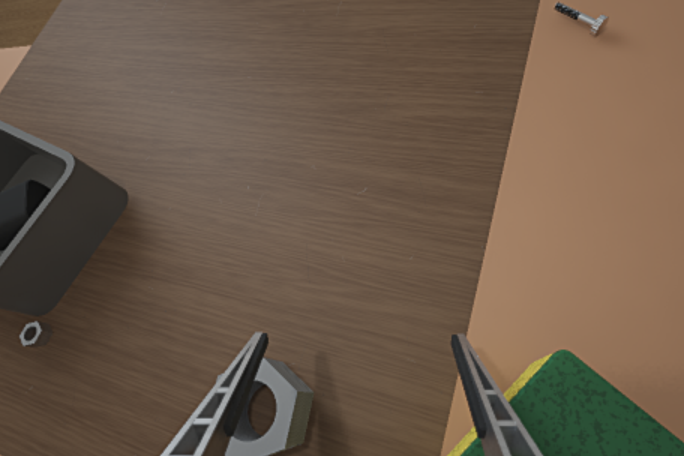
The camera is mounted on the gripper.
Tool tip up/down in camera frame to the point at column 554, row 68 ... up
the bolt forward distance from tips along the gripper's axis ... 138 mm
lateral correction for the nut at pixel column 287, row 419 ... left
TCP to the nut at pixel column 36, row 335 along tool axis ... 56 mm
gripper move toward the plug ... left: 212 mm / up: 12 mm / forward: 104 mm
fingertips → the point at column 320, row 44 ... 211 mm
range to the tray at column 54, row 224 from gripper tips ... 190 mm
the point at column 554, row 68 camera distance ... 201 mm
